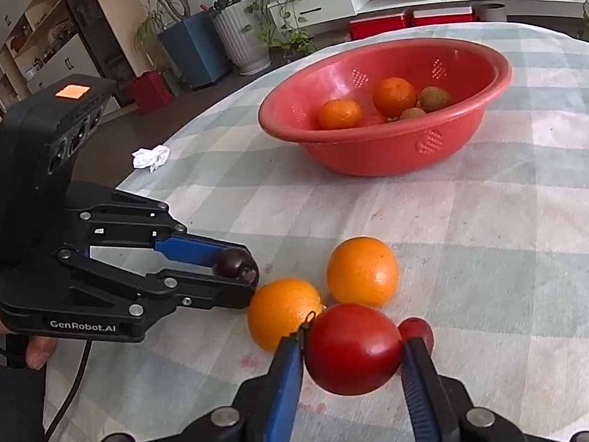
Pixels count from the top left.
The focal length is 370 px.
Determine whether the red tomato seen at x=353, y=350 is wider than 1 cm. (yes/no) yes
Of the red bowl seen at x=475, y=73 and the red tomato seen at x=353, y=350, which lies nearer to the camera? the red tomato
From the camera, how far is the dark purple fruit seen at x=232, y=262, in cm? approximately 20.6 cm
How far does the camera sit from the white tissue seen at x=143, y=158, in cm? approximately 38.8 cm
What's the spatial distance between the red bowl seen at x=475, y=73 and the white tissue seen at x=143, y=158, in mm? approximately 371 mm
